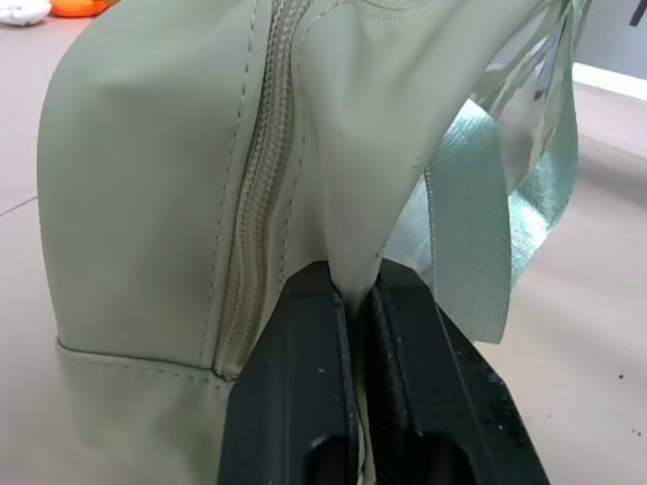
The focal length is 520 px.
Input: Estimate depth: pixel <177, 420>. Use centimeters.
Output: about 12.6 centimeters
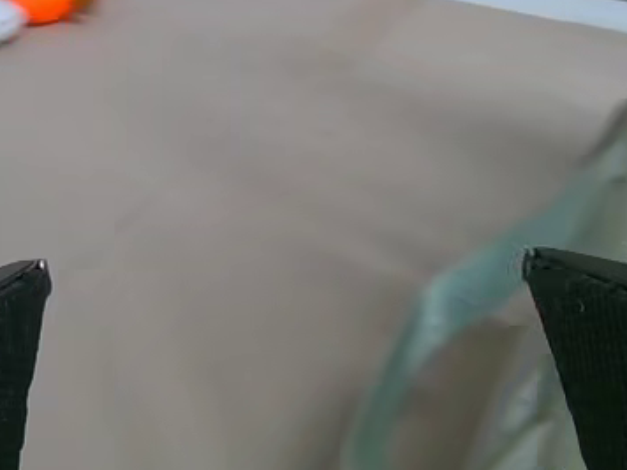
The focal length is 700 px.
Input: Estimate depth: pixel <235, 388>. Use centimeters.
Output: about 32.7 centimeters
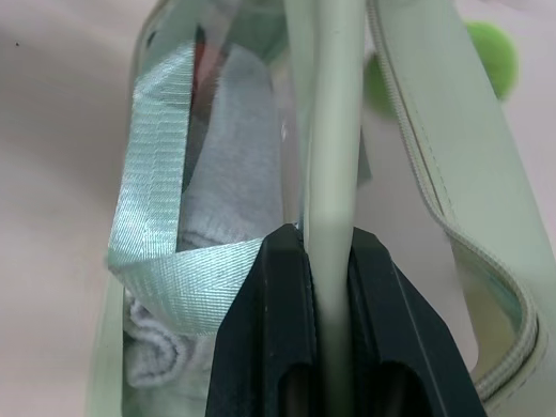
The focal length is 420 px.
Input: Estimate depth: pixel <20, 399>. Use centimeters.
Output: about 18.5 centimeters
